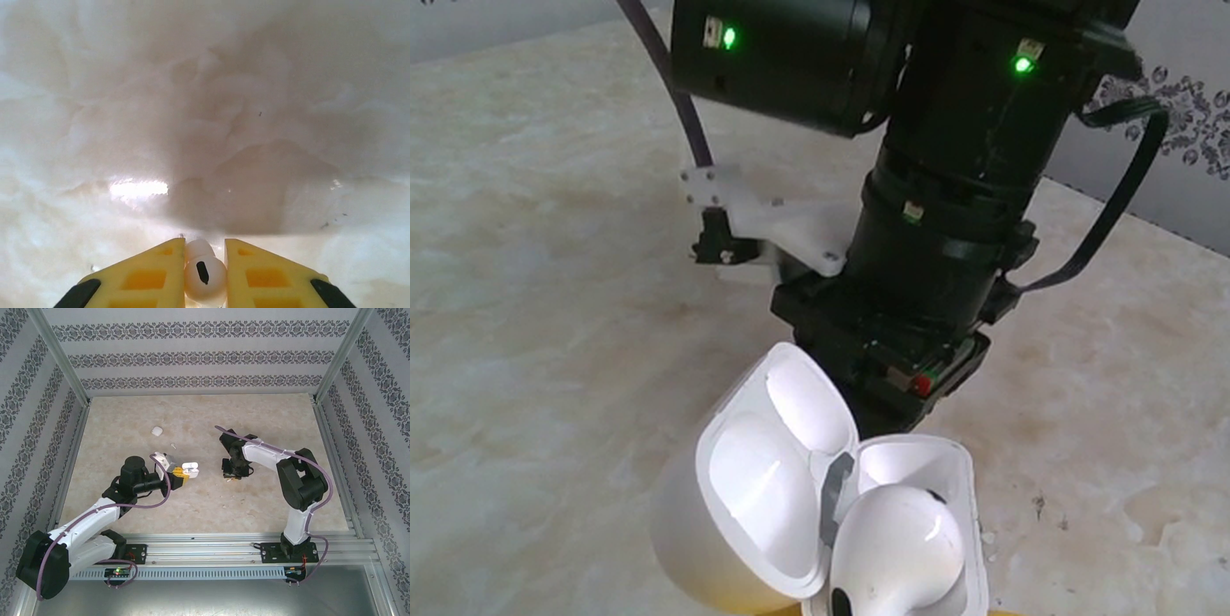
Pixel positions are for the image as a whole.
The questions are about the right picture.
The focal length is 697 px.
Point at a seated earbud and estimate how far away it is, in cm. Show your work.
Position in the image: (902, 541)
Edges: (835, 551), (961, 572)
Apparent size = sqrt((961 - 835)^2 + (572 - 551)^2) = 128 px
Actual size: about 1.5 cm
Distance from the camera = focal length * actual size / apparent size = 697 * 1.5 / 128 = 8.2 cm
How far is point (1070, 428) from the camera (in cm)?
40.7
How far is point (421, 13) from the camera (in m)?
0.54
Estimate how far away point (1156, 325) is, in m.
0.51
